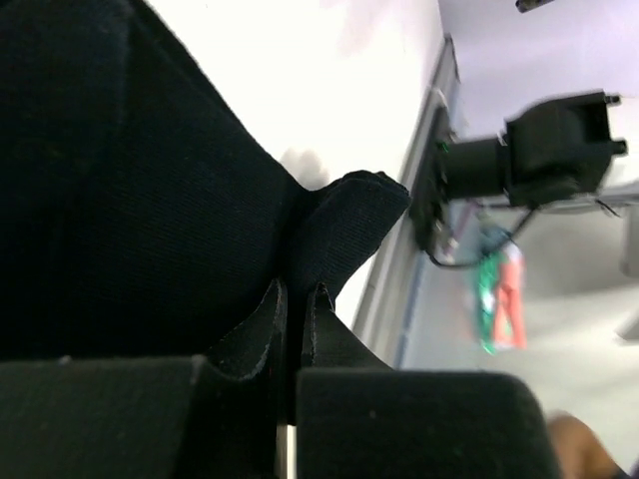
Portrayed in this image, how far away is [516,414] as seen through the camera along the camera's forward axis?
30mm

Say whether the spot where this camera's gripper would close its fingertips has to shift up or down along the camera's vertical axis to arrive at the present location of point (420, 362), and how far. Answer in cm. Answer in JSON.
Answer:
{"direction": "down", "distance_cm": 8.9}

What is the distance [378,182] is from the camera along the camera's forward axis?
0.156 metres

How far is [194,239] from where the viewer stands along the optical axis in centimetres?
11.4

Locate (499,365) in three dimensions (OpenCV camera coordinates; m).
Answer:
(0.440, 0.300, 0.940)

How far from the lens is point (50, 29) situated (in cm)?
7.8

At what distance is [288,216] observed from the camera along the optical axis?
15.7cm

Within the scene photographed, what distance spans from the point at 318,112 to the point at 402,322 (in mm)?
181

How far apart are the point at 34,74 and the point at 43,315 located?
4.9 centimetres

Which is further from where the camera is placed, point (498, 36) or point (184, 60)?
point (498, 36)

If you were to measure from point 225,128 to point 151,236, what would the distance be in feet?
0.151

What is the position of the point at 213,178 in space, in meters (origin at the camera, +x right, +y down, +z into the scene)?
(-0.033, -0.020, 0.122)

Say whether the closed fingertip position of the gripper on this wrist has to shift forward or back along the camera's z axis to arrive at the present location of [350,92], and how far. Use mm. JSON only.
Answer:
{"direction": "forward", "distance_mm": 92}

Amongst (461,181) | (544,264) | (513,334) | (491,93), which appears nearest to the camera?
(461,181)

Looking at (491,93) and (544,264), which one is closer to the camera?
(491,93)

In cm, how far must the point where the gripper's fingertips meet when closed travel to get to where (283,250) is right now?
1.6

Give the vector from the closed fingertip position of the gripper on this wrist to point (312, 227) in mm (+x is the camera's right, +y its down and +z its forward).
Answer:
(4, -23, 1)

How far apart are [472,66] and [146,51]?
0.615 meters

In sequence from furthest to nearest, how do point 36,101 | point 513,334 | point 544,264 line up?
point 544,264 → point 513,334 → point 36,101

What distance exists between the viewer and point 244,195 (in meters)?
0.134

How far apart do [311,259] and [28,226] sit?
89mm

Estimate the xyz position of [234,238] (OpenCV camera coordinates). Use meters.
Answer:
(-0.028, -0.001, 0.129)

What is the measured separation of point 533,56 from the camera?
22.10 inches

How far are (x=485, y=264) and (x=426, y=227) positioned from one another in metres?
0.449

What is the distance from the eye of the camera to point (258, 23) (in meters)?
0.158

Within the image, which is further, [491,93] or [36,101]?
[491,93]

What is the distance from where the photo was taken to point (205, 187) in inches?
4.66
